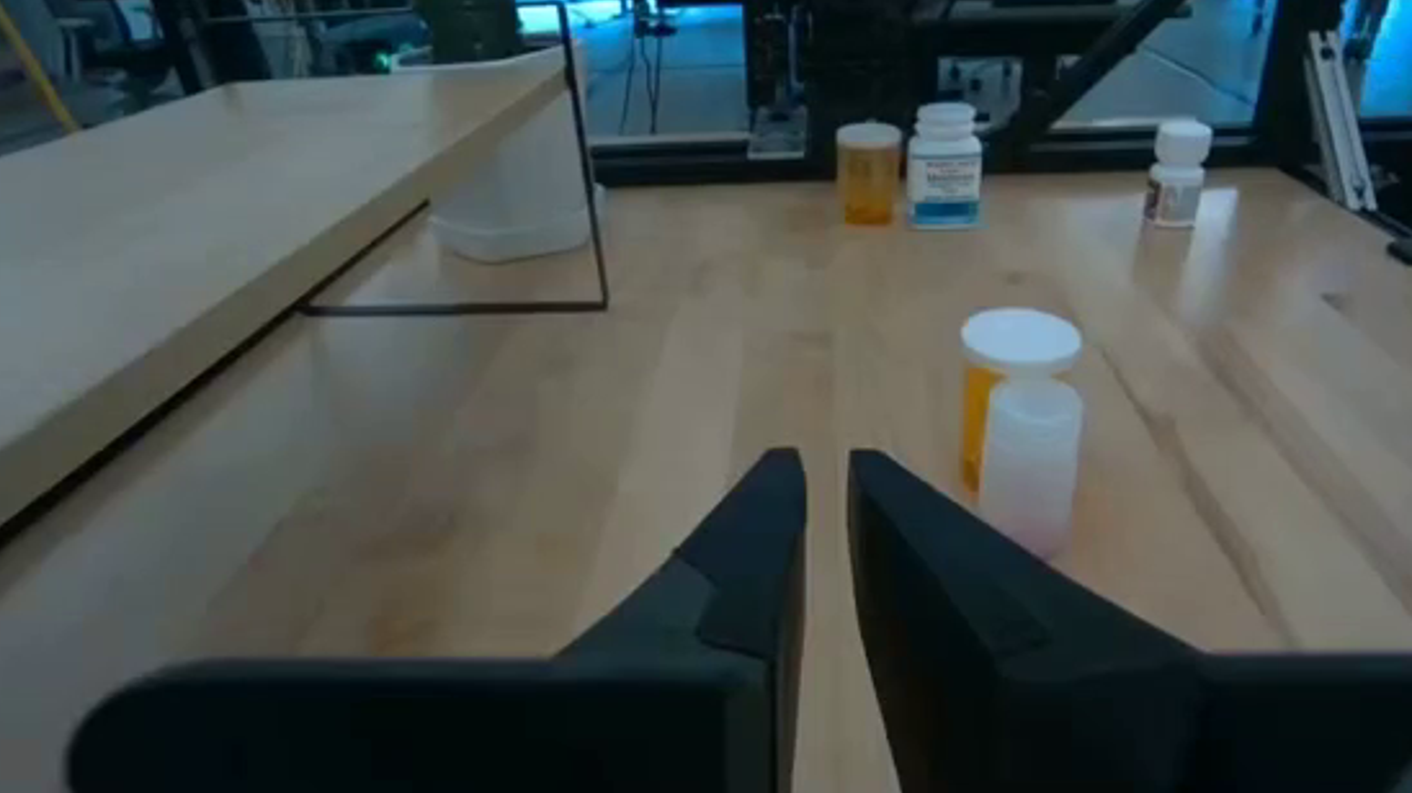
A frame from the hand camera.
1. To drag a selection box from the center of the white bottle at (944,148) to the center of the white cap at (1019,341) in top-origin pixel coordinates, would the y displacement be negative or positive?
Positive
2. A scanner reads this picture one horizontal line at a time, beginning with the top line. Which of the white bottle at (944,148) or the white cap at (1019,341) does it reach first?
The white bottle
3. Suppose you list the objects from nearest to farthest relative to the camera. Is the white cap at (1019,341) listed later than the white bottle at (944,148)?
No
